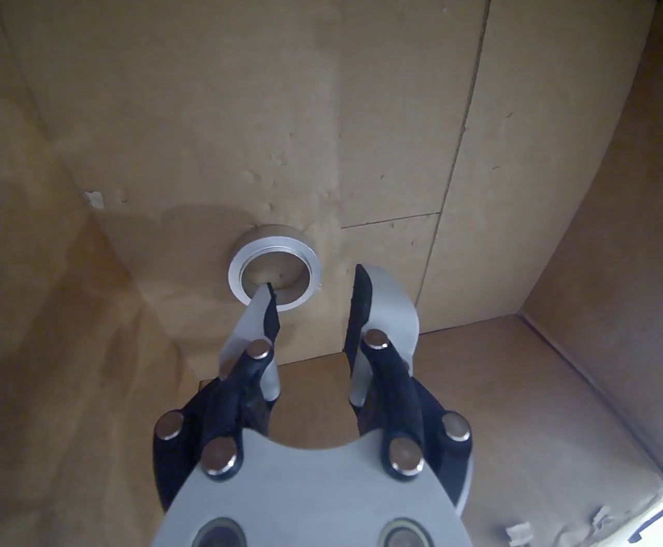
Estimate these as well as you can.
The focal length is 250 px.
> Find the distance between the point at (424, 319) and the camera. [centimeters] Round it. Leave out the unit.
21
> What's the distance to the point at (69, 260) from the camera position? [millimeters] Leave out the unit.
91
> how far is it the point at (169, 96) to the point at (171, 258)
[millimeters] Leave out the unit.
75
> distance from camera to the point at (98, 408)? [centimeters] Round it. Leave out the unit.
9
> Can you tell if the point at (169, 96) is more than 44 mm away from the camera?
yes
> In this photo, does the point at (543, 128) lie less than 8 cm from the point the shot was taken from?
no
